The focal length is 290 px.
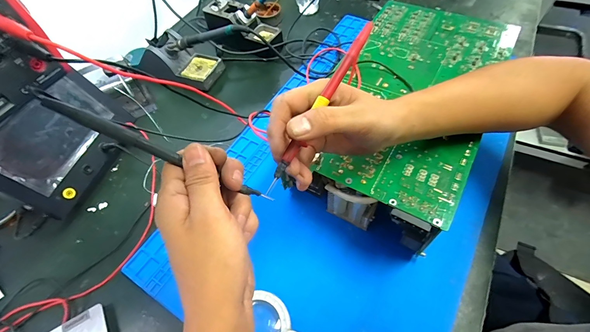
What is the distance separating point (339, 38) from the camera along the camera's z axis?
652mm

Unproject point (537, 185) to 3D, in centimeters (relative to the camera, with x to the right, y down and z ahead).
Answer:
(105.8, 8.6, 125.9)

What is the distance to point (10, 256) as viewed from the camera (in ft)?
1.430

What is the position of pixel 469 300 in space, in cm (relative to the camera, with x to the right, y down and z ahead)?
(21.2, 16.4, 35.0)

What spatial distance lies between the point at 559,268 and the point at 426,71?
3.992 ft

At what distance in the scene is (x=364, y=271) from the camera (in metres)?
0.385

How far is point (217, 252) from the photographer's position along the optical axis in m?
0.176

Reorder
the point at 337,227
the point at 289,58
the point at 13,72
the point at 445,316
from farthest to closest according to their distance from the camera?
the point at 289,58, the point at 337,227, the point at 445,316, the point at 13,72

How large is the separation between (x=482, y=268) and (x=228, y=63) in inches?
23.79

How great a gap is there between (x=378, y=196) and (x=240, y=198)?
0.157 m

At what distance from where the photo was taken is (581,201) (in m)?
1.221

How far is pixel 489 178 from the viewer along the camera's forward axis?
0.422 meters

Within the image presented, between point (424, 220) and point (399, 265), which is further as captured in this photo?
point (399, 265)

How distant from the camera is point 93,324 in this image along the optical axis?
35.7cm

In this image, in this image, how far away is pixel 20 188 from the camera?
39.1 centimetres

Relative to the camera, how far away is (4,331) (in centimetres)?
37.1

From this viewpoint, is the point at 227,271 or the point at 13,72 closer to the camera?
the point at 227,271

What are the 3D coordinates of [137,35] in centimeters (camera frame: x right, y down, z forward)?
(-38.2, -31.8, 69.9)

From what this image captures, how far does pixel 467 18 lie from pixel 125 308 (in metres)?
0.658

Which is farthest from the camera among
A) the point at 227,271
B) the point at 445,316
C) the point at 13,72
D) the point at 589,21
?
the point at 589,21

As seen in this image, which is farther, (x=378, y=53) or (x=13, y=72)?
(x=378, y=53)

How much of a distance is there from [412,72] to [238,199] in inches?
12.58

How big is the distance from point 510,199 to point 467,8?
0.908 metres
